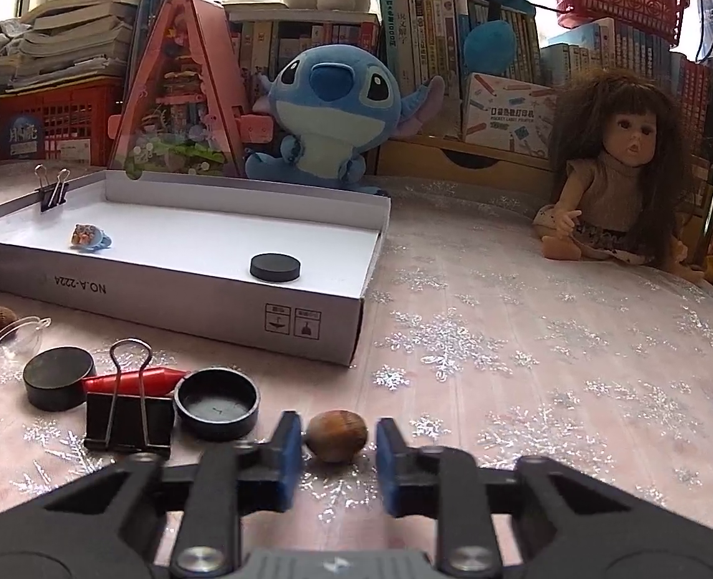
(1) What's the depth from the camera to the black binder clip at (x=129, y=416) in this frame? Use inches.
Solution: 5.8 inches
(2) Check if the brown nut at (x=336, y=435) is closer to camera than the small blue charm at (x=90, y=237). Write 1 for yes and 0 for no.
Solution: 1
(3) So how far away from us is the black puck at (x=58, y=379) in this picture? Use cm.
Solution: 15.7 centimeters
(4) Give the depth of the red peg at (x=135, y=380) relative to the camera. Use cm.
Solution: 16.3 centimeters
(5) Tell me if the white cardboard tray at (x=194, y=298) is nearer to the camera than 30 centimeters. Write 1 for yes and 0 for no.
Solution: 1
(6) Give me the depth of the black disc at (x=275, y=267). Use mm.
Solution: 295 millimeters
